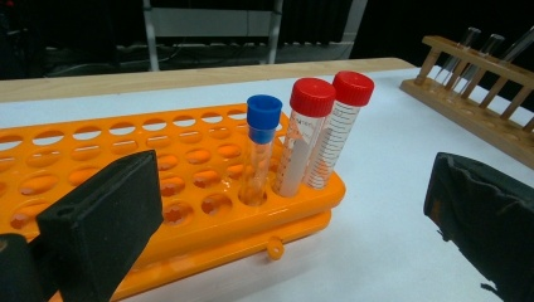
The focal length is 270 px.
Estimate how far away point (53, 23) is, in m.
1.45
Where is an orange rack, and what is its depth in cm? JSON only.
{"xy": [215, 229], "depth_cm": 14.9}
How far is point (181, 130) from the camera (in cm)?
20.9
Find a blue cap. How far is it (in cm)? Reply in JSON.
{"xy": [263, 110], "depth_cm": 12.2}
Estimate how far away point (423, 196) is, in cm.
25.9
